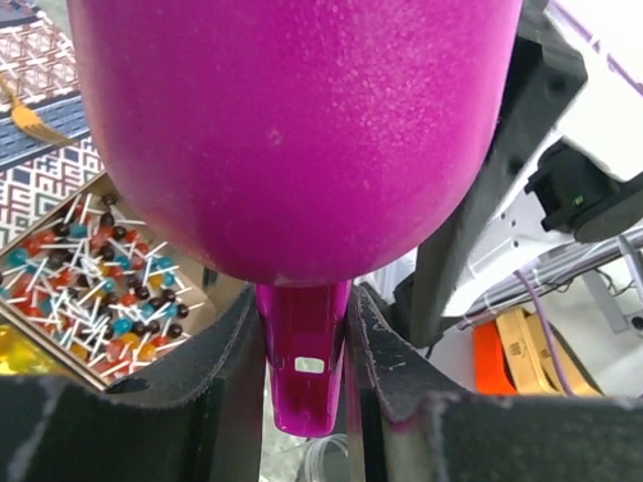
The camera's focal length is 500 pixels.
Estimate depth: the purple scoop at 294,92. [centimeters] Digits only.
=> 6.4
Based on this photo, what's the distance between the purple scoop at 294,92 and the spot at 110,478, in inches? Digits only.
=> 1.9
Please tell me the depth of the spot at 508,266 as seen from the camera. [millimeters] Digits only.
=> 518
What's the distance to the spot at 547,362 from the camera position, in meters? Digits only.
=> 0.934
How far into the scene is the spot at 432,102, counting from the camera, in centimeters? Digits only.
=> 6.9
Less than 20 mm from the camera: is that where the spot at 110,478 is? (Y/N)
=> N
